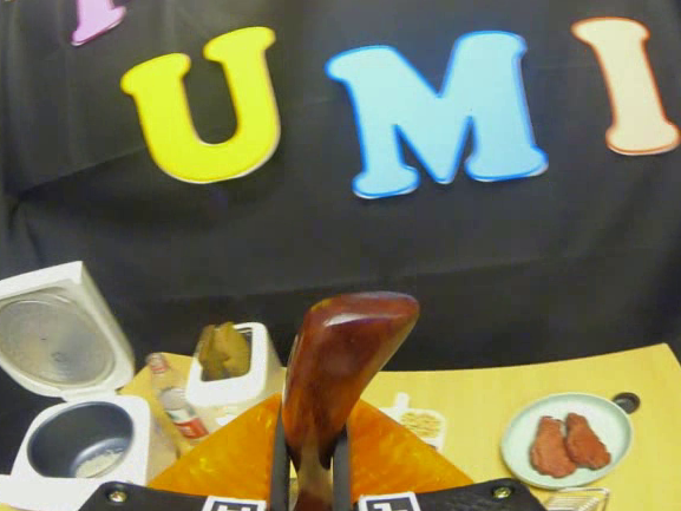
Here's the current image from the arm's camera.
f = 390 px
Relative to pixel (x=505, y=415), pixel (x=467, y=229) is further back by 121 mm.
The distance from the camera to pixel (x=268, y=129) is 624 mm.
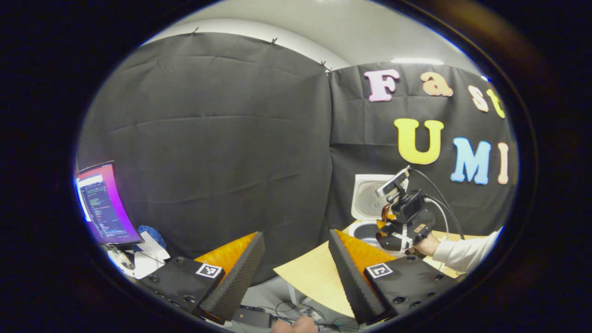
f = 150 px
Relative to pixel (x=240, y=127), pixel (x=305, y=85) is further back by 294 mm.
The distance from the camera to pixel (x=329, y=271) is 486 mm.
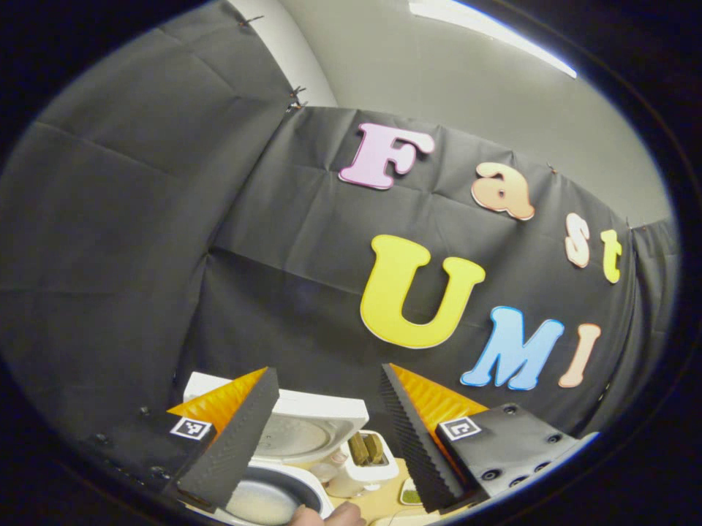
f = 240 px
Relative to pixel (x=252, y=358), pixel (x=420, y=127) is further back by 178 mm.
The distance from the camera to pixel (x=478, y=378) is 589 mm.
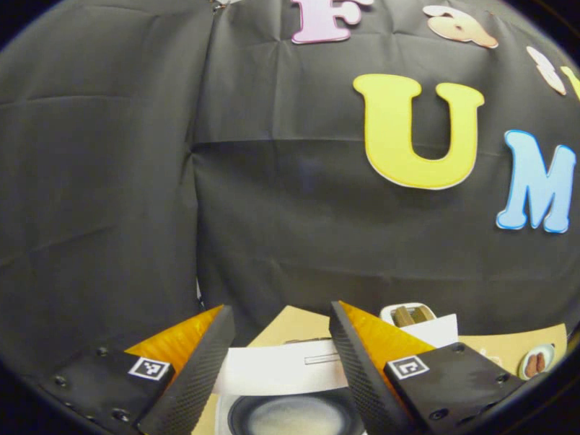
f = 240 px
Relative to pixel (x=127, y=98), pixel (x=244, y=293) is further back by 313 mm.
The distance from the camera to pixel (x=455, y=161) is 423 mm.
